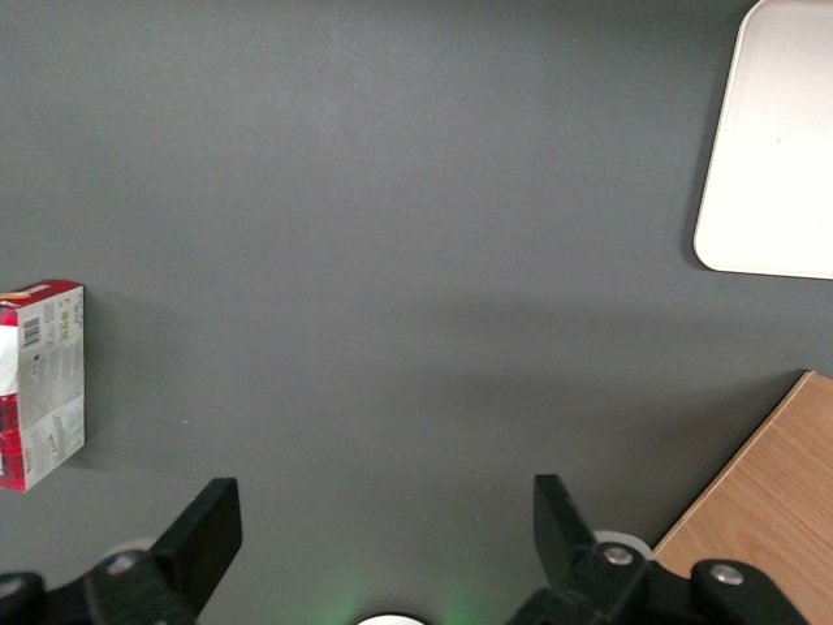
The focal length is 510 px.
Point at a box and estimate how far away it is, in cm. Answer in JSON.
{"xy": [42, 315], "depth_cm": 52.4}
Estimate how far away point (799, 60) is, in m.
0.492
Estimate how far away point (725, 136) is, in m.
0.512
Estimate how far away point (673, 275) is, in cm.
55.5
